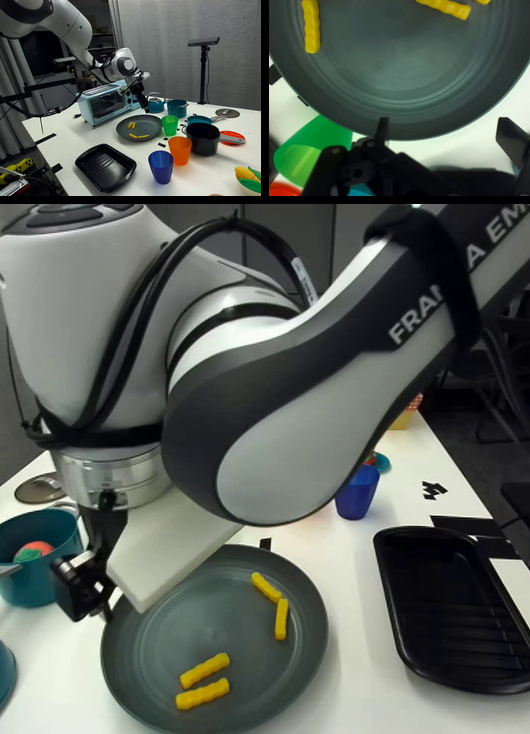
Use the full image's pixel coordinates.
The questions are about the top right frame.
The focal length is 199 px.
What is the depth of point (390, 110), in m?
0.255
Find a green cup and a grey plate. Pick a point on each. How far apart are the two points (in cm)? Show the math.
Green cup: at (334, 130), depth ≈ 24.1 cm
Grey plate: at (397, 68), depth ≈ 23.0 cm
Gap across the image ≈ 10.6 cm
Depth gap = 24.1 - 23.0 = 1.1 cm
Distance = √(gap across the image² + depth gap²) = √(10.6² + 1.1²) = 10.7 cm
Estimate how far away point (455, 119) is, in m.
0.224
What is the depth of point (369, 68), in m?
0.233
